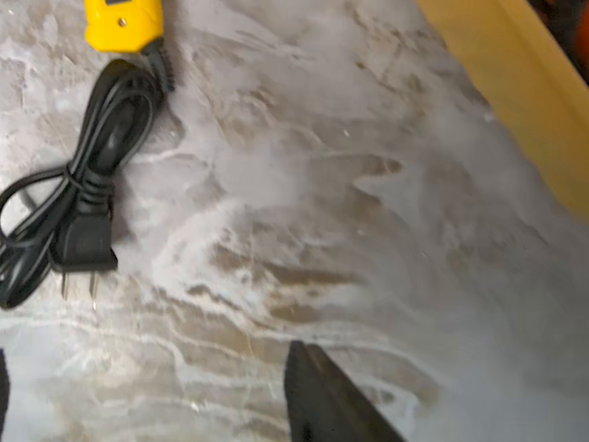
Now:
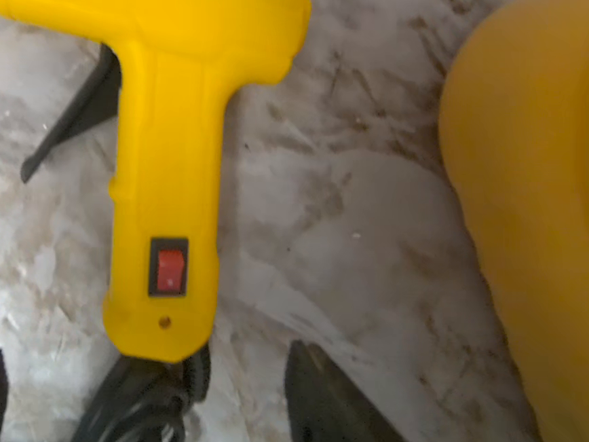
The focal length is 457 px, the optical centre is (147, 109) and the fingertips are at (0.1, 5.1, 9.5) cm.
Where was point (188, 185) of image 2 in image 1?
out of view
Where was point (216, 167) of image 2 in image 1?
out of view
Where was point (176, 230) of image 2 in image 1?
out of view
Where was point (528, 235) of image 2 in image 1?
out of view
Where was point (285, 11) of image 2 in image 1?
out of view
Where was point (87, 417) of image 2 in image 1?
[90, 110]
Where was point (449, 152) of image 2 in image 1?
out of view
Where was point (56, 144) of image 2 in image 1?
out of view
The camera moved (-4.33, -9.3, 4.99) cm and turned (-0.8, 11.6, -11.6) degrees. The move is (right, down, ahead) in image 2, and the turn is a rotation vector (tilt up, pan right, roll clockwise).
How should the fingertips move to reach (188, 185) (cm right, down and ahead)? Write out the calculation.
In image 1: out of view, so can't triangulate
Estimated depth ≈ 12.0 cm
Right of the camera = (x − centre x) × depth ÷ focal length = (188 − 147) × 12.0 ÷ 457 = 1.1 cm
Down from the camera = (y − centre y) × depth ÷ focal length = (185 − 109) × 12.0 ÷ 457 = 2.0 cm
Offset = (right, down, depth) − fingertips = (1.1, 2.0, 12.0) − (0.1, 5.1, 9.5) = (1.0, -3.1, 2.5) cm
Between the fingers? no
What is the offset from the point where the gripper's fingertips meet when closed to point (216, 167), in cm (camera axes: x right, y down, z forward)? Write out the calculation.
In image 1: out of view, so can't triangulate
Estimated depth ≈ 12.3 cm
Right of the camera ≈ 1.8 cm
Down from the camera ≈ 1.4 cm
Offset = (right, down, depth) − fingertips = (1.8, 1.4, 12.3) − (0.1, 5.1, 9.5) = (1.7, -3.7, 2.8) cm
Between the fingers? no
